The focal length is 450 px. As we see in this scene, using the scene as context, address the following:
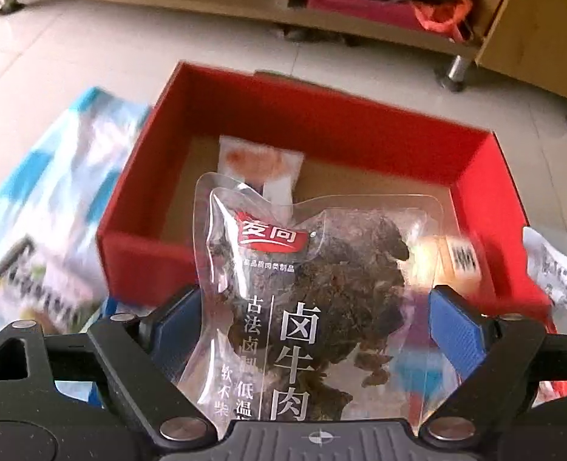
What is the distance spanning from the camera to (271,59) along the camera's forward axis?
36.01 inches

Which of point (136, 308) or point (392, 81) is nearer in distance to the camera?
point (136, 308)

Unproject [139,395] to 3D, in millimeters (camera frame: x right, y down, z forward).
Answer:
(-24, 28, 70)

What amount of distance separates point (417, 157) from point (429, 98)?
0.607m

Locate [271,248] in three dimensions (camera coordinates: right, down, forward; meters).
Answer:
(-0.004, 0.006, 0.153)

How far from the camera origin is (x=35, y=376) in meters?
0.070

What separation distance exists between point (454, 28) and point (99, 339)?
93.9 cm

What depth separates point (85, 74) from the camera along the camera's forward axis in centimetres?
80.9

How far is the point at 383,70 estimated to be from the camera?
0.958 meters

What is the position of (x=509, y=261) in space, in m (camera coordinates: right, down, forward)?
(0.171, 0.026, 0.316)

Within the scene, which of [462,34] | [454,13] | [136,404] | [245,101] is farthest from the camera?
[462,34]

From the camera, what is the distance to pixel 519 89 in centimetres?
102.7

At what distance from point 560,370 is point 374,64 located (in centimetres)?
98.9

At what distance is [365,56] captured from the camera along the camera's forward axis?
3.214ft

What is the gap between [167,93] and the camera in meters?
0.318

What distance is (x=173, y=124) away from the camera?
1.134 feet

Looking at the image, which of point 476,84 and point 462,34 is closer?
point 462,34

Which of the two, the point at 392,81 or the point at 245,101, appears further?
the point at 392,81

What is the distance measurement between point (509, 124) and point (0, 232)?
1.004 metres

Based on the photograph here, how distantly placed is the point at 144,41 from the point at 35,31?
0.934 feet

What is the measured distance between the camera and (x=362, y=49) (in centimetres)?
99.4

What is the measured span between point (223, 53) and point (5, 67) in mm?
486

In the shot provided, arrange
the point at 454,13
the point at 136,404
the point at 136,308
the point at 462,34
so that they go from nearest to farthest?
the point at 136,404, the point at 136,308, the point at 454,13, the point at 462,34
